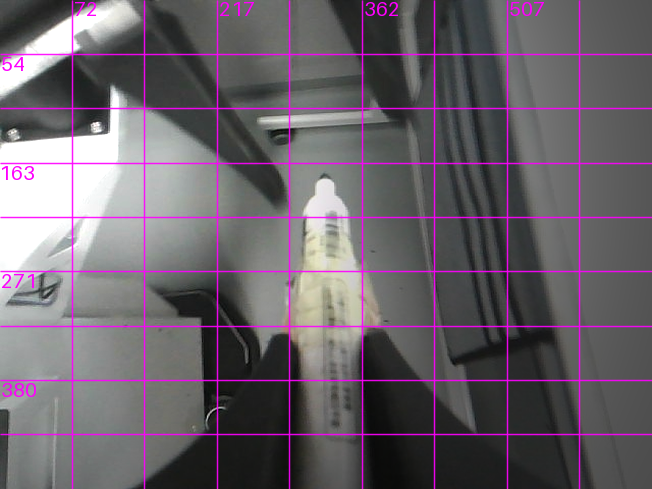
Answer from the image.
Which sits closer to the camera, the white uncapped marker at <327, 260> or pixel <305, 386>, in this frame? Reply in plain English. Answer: pixel <305, 386>
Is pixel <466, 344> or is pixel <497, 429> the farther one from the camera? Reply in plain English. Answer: Pixel <497, 429> is farther.
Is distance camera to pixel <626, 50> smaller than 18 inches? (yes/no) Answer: Yes
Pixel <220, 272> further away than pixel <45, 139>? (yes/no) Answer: Yes
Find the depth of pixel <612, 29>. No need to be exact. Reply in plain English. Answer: It's roughly 12 inches from the lens.
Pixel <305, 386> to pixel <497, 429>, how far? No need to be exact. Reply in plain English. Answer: Somewhere around 43 inches.
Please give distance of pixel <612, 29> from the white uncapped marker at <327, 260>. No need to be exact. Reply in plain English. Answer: Somewhere around 11 inches.
